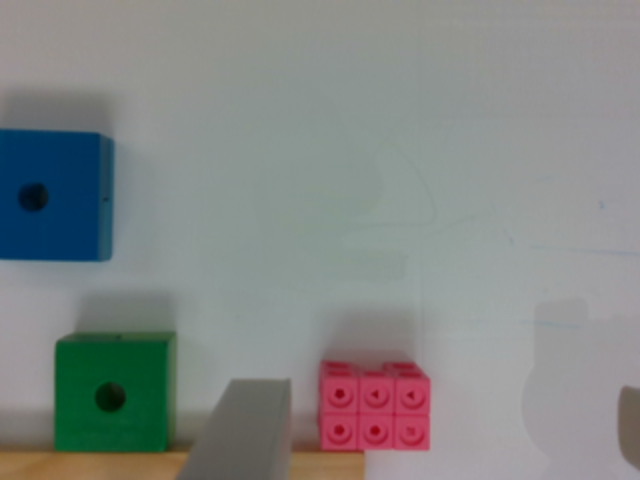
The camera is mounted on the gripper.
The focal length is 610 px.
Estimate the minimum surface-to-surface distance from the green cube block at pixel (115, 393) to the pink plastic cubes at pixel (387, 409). 3.2 in.
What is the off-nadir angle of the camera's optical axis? 3°.
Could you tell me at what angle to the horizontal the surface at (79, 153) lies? 2°.
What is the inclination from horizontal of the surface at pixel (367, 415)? 0°.
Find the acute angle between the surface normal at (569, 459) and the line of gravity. 0°.
